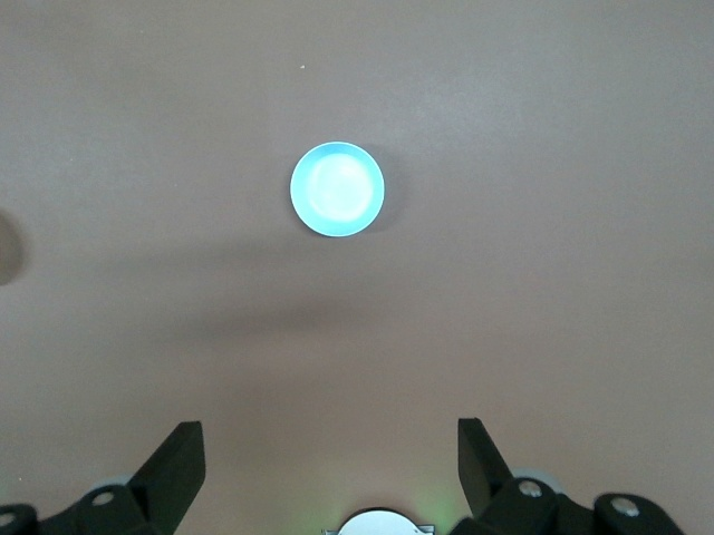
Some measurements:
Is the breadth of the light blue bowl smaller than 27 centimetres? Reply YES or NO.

YES

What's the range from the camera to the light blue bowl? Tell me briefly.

58.5 centimetres.

